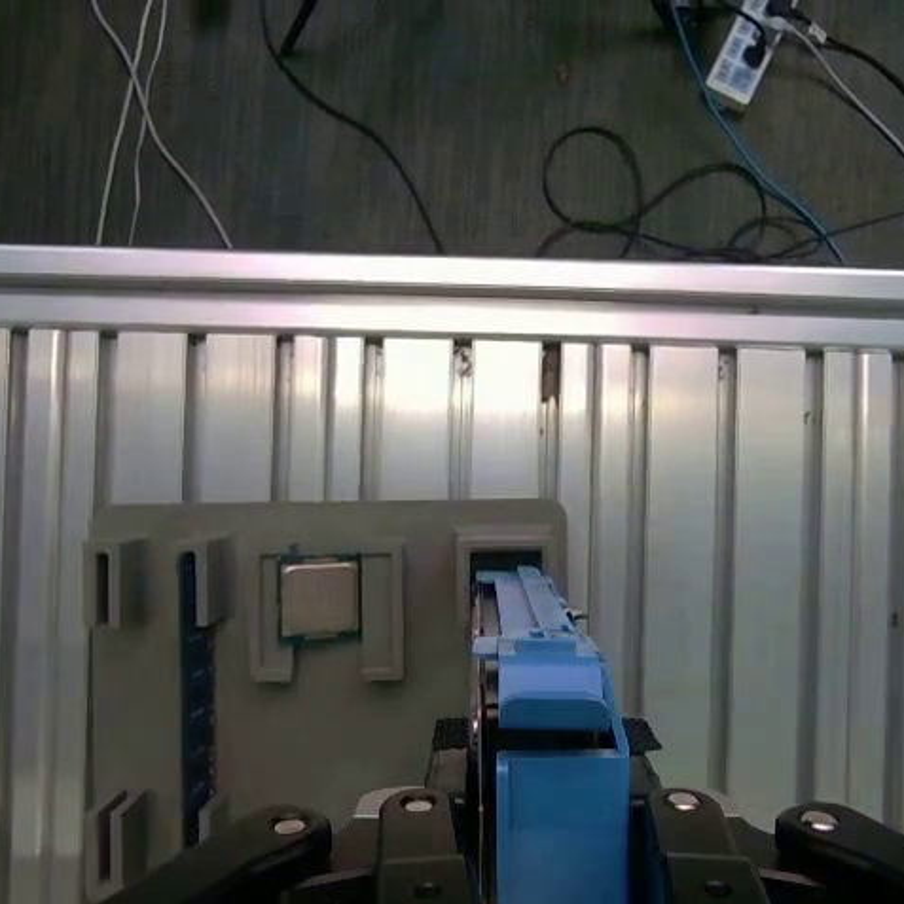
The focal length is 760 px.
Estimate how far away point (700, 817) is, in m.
0.110
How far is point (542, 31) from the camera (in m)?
1.194
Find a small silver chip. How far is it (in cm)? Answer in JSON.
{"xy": [317, 592], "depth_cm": 31.9}
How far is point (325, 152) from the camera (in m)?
1.189
